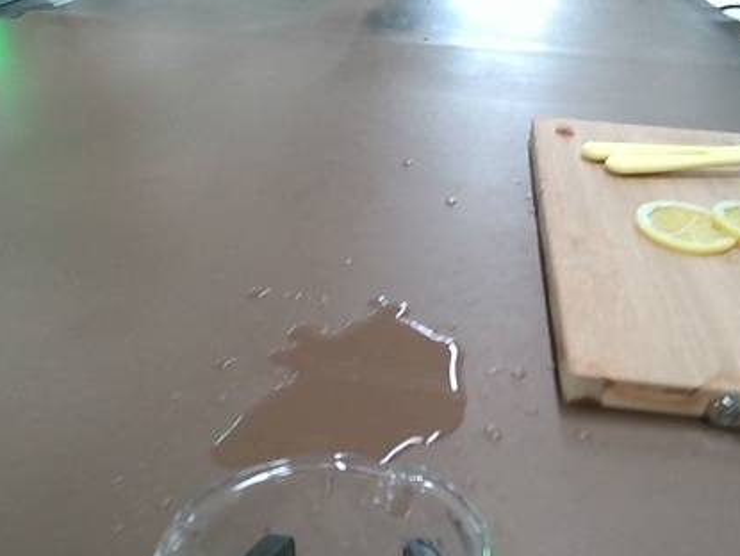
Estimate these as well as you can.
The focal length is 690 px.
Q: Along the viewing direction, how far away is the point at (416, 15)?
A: 966 millimetres
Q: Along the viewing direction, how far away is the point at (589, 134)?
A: 529 millimetres
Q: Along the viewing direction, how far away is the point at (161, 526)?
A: 241 millimetres
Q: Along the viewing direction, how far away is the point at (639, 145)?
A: 492 millimetres
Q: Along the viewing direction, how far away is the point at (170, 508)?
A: 248 millimetres
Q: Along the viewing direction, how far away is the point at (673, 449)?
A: 272 millimetres
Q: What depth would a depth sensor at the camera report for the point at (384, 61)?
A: 760 millimetres
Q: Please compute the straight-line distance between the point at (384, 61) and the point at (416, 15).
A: 247 millimetres
